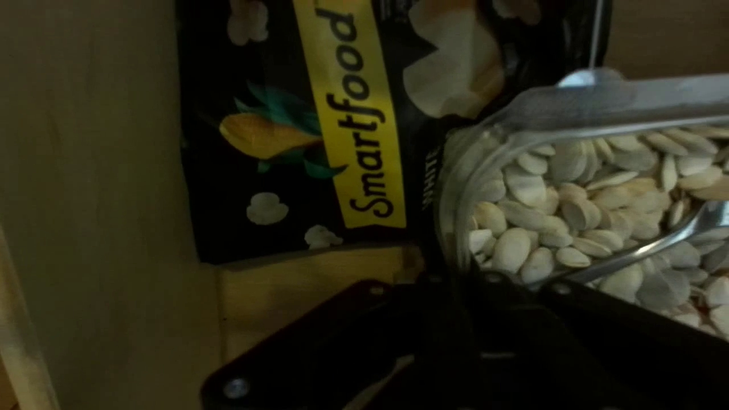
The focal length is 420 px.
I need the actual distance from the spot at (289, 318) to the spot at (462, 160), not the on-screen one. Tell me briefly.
Around 132 millimetres.
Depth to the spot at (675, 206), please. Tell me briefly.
About 161 millimetres.
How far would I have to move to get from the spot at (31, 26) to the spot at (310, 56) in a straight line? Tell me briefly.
approx 71 millimetres
